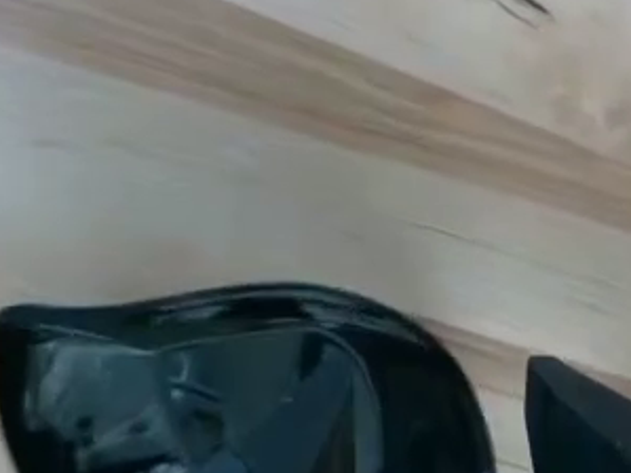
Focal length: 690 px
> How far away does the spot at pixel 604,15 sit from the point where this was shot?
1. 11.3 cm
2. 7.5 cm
1.
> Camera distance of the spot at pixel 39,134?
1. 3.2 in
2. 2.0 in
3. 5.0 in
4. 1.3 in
3.
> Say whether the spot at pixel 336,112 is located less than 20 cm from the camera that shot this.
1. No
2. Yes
2.
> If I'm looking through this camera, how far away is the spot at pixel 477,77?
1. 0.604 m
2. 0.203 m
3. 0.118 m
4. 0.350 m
3.
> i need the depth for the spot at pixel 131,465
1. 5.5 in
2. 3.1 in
1.
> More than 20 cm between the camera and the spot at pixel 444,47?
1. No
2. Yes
1.
